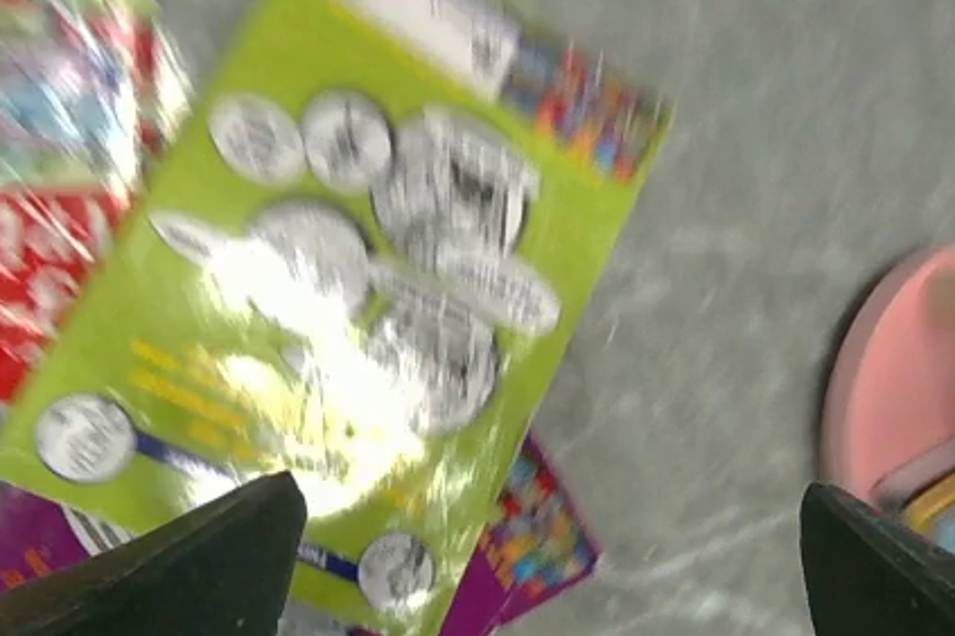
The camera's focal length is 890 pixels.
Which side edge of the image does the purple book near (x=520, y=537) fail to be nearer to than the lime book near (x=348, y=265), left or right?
Left.

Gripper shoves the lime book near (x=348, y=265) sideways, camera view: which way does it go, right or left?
Left.

